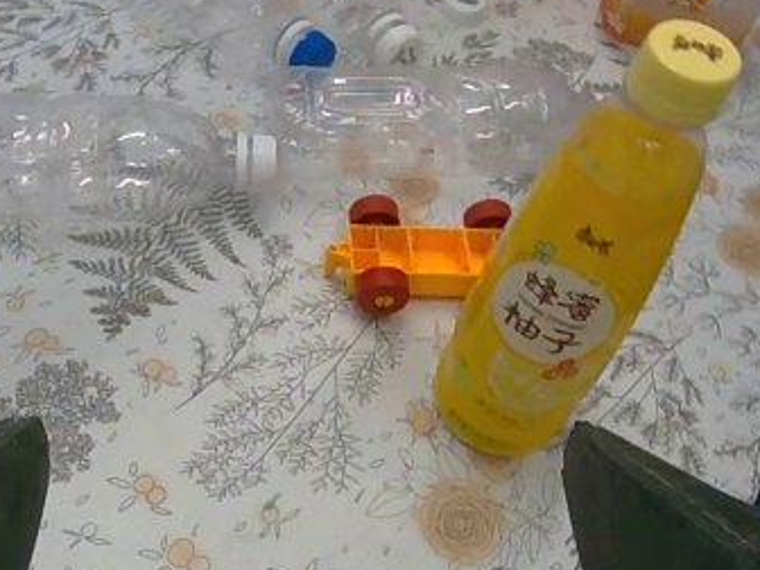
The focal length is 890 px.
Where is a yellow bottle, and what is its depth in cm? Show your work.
Location: (566, 283)
Edges: (529, 200), (657, 277)
Size in pixels = √((657 - 529)² + (277 - 200)²) = 149 px
Physical size ≈ 5.4 cm
Depth = focal length · physical size / size in pixels = 890 · 5.4 / 149 = 32.3 cm
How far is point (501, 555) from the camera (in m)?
0.403
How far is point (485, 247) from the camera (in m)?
0.483
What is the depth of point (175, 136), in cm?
45.8
